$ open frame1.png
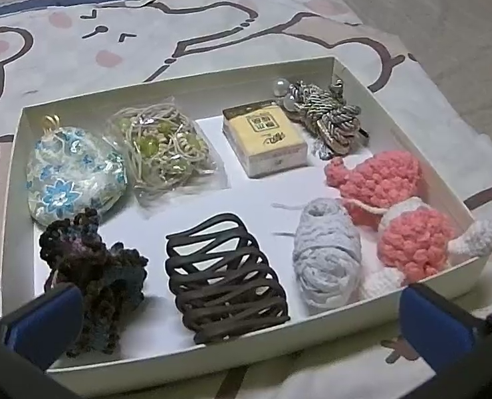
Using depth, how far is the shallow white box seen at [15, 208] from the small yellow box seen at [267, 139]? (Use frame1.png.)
Best guess: 215mm.
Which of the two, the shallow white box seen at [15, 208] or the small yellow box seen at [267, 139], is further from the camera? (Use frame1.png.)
Farther: the small yellow box
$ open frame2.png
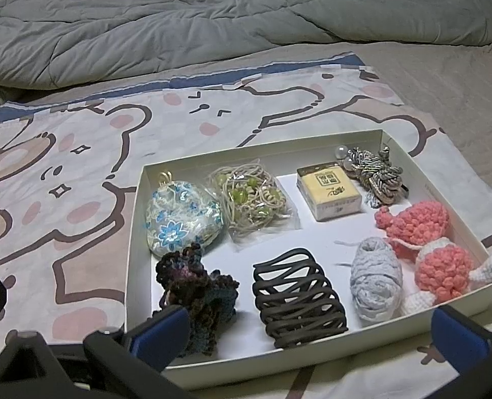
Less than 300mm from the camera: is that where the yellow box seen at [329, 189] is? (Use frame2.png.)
No
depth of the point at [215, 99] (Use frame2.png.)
About 671mm from the camera.
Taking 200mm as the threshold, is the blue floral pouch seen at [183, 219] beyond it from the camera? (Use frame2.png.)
Yes
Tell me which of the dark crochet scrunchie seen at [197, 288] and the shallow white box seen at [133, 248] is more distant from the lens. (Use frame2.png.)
The shallow white box, it's more distant.
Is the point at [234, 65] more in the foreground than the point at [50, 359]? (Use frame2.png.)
No
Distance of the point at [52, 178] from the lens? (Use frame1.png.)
Maybe 380mm.
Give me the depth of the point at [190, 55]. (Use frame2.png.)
848mm or so.
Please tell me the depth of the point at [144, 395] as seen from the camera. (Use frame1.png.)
Roughly 284mm from the viewpoint.
